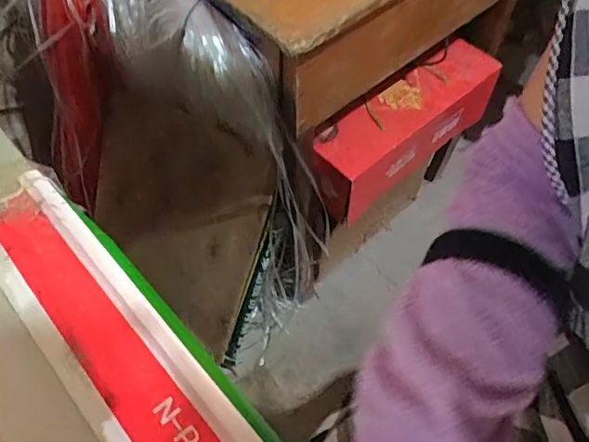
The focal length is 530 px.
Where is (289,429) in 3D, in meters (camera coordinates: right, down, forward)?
(-0.010, 0.401, 1.019)

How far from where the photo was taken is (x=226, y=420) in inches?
16.21

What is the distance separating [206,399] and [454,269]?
23.5 centimetres

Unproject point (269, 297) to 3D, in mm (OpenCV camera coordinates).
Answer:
(-54, 168, 1166)

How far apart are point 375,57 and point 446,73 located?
30.4cm

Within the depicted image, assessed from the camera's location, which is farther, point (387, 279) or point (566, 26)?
point (387, 279)

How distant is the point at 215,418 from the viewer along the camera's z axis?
1.351 ft

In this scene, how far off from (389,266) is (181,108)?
62.4cm

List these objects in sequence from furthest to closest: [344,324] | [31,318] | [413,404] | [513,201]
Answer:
[344,324]
[31,318]
[513,201]
[413,404]

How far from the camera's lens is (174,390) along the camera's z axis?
420 mm

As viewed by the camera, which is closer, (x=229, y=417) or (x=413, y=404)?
(x=413, y=404)

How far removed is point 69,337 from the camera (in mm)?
443

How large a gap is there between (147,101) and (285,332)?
555 mm

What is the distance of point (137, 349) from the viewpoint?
17.09 inches

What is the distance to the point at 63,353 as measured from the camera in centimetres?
43.9

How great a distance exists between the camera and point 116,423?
40.8 centimetres

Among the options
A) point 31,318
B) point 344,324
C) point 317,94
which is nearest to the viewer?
point 31,318

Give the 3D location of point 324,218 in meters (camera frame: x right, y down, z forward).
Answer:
(0.055, -0.004, 0.974)

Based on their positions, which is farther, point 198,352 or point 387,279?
point 387,279

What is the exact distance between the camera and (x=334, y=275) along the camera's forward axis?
1.230 m

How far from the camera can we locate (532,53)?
133.6cm

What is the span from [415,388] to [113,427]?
25.8cm

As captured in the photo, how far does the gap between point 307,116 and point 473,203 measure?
44.3 cm
